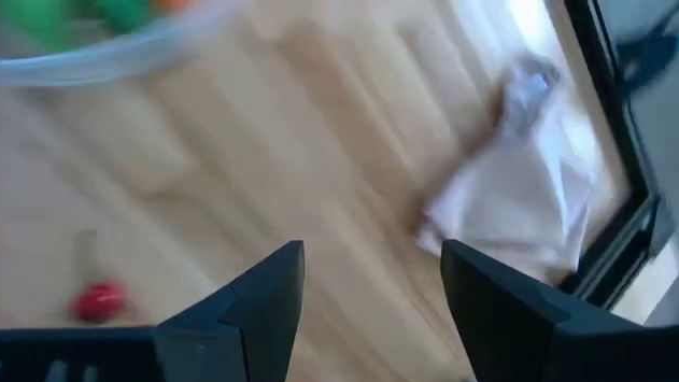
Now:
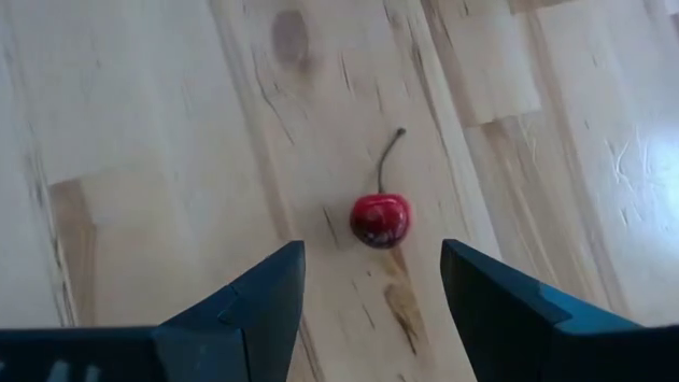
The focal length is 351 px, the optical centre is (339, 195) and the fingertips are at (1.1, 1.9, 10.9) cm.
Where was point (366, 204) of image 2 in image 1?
[92, 296]
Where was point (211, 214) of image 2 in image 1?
out of view
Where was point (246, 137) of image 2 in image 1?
out of view
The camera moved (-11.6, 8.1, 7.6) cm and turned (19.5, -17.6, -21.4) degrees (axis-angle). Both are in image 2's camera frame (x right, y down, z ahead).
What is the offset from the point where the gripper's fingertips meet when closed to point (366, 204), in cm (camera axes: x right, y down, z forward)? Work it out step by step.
In image 1: (92, 296)
Lens distortion: small
Corrected for the turn = (92, 296) rotated by (-19.5, 17.6, 21.4) degrees = (171, 332)
Shift in x = 171 - 366 = -195 px
Pixels from centre = 171 - 339 = -168 px
Depth = (focal length × move right - pixels from centre × move ahead) / shift = (351 × (-11.6) - (-168) × 7.6) / (-195) = (-4071.6 - (-1276.8)) / (-195) = -2794.8 / (-195) = 14.3 cm
Right of the camera = (x - centre x) × depth / focal length = (366 - 339) × 14.3 / 351 = 1.1 cm
Down from the camera = (y - centre y) × depth / focal length = (204 - 195) × 14.3 / 351 = 0.4 cm
From the fingertips = (right, down, depth) - fingertips = (1.1, 0.4, 14.3) - (1.1, 1.9, 10.9) = (0.0, -1.5, 3.4) cm
Between the fingers? no
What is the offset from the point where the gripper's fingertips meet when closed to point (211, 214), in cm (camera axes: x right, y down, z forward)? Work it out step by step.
In image 1: out of view, so can't triangulate
Estimated depth ≈ 14.3 cm
Right of the camera = (x - centre x) × depth / focal length = (211 - 339) × 14.3 / 351 = -5.2 cm
Down from the camera = (y - centre y) × depth / focal length = (214 - 195) × 14.3 / 351 = 0.8 cm
From the fingertips = (right, down, depth) - fingertips = (-5.2, 0.8, 14.3) - (1.1, 1.9, 10.9) = (-6.3, -1.1, 3.4) cm
Between the fingers? no
